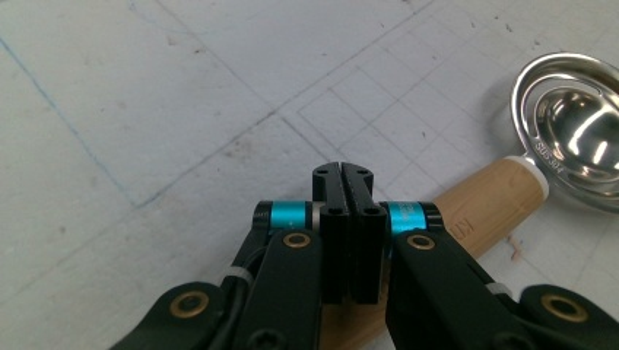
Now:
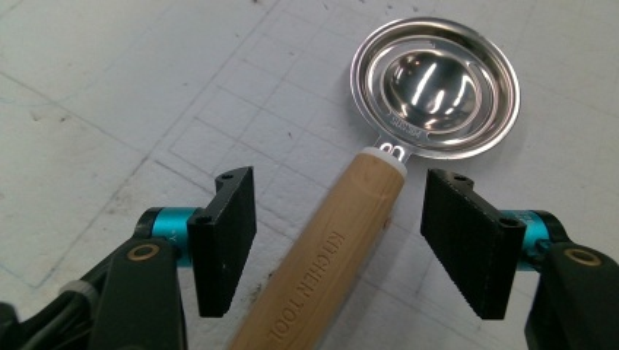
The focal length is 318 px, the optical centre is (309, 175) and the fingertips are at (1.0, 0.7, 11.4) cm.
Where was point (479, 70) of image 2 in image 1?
out of view
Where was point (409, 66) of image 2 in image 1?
[571, 104]
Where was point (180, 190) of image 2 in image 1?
[303, 154]
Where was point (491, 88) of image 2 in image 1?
out of view
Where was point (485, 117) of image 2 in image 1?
out of view
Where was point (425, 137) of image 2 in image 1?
[565, 176]
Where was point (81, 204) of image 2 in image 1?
[198, 138]
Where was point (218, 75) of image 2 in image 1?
[358, 55]
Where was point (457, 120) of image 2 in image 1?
[606, 171]
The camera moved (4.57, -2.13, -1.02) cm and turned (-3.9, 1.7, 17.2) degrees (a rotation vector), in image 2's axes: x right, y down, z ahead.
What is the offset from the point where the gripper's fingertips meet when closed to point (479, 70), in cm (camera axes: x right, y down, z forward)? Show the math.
Same point in image 1: out of view, so can't triangulate
Depth: about 14.9 cm
Right of the camera = (x - centre x) * depth / focal length = (479 - 309) * 14.9 / 318 = 8.0 cm
Down from the camera = (y - centre y) * depth / focal length = (70 - 175) * 14.9 / 318 = -4.9 cm
Offset = (right, down, depth) - fingertips = (8.0, -4.9, 14.9) - (1.0, 0.7, 11.4) = (7.0, -5.6, 3.5) cm
If I closed now, would that point be between the fingertips? no
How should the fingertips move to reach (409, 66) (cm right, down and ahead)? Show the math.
Same point in image 1: (571, 104)
Lens distortion: small
With the camera's turn undone = (571, 104) rotated by (3.9, -1.7, -17.2) degrees = (526, 9)
Shift in x = 526 - 409 = 117 px
Pixels from centre = 526 - 309 = 217 px
Depth = (focal length * move right - pixels from centre * move ahead) / shift = (318 * 4.57 - 217 * (-1.02)) / 117 = (1453.26 - (-221.34)) / 117 = 1674.6 / 117 = 14.3 cm
Right of the camera = (x - centre x) * depth / focal length = (409 - 309) * 14.3 / 318 = 4.5 cm
Down from the camera = (y - centre y) * depth / focal length = (66 - 175) * 14.3 / 318 = -4.9 cm
Offset = (right, down, depth) - fingertips = (4.5, -4.9, 14.3) - (1.0, 0.7, 11.4) = (3.5, -5.6, 2.9) cm
If I closed now, would that point be between the fingertips? no
